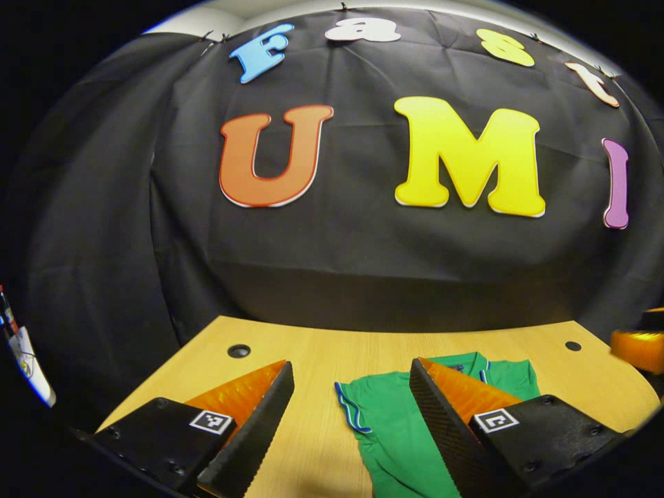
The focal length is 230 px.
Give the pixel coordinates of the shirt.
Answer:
[404, 443]

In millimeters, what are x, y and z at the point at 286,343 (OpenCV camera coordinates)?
(-104, 239, 447)

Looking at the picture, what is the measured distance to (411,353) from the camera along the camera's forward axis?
1.324ft

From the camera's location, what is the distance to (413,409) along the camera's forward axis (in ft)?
0.818

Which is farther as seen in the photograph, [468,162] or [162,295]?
[162,295]

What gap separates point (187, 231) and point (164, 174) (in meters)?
0.199

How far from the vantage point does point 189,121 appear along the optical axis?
39.8 cm

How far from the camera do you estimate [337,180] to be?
405 millimetres

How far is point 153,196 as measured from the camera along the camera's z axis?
0.452 m

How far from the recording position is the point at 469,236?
0.390m

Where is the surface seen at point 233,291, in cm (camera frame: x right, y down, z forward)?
(-25.1, 12.1, 51.3)

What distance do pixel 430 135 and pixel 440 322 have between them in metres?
0.477

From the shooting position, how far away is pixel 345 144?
0.386 meters

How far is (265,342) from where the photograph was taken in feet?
1.451

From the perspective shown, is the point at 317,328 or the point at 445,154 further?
the point at 317,328

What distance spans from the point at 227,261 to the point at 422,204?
1.491 ft

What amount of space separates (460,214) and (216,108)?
63.7 cm

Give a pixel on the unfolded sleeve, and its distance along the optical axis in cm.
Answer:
(358, 408), 26.1 cm
